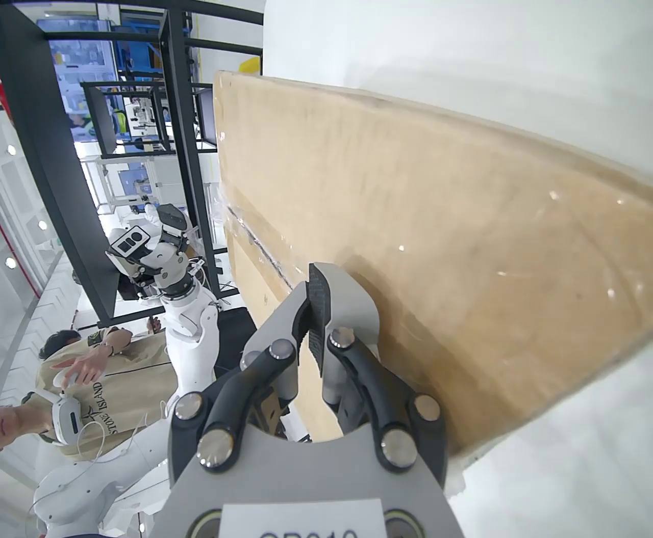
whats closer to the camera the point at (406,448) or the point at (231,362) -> point at (406,448)
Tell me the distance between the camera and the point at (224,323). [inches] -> 37.5
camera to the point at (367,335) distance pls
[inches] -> 3.6
